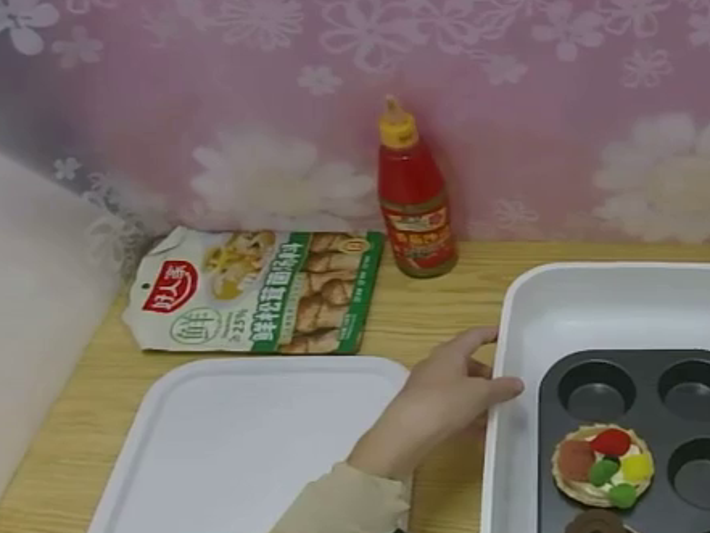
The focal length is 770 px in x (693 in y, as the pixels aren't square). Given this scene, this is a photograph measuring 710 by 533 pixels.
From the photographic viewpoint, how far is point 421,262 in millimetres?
782

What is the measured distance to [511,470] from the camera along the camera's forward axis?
0.595m

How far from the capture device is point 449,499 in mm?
610

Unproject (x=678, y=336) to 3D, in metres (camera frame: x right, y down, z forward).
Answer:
(0.280, 0.066, 0.634)

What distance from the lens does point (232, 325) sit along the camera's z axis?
791 millimetres

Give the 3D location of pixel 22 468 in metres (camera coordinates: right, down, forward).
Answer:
(-0.275, 0.192, 0.717)

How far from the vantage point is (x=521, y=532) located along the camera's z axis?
1.815 ft

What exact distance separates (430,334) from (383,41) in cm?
30.0

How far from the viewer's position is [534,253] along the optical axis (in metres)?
0.817

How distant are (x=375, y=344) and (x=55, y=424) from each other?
0.290 meters

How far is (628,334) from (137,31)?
491 millimetres

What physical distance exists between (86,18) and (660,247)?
0.568 m

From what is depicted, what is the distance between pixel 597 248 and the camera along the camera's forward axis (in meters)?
0.796

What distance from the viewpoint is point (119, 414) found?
747 millimetres

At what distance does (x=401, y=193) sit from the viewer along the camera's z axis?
72.3 cm

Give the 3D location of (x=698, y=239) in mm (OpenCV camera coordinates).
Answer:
(351, -32, 750)
